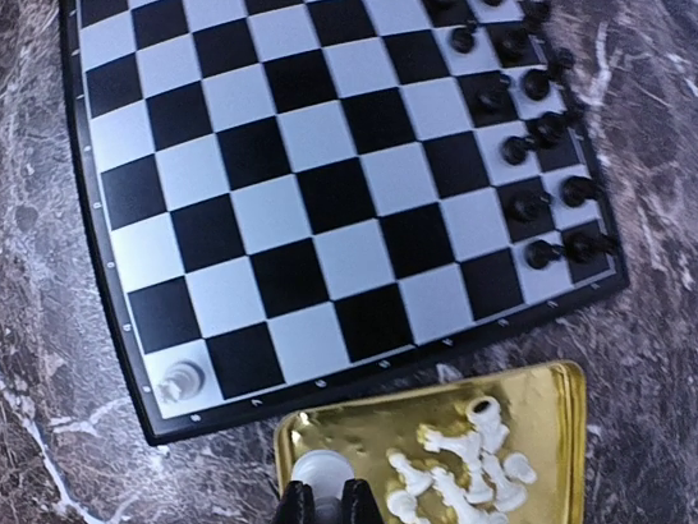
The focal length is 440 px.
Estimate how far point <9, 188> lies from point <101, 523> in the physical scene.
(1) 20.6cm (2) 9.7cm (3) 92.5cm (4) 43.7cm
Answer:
1
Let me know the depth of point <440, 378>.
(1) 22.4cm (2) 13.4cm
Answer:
1
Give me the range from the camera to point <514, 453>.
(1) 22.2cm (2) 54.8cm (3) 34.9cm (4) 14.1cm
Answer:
1
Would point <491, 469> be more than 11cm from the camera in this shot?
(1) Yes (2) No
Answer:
1
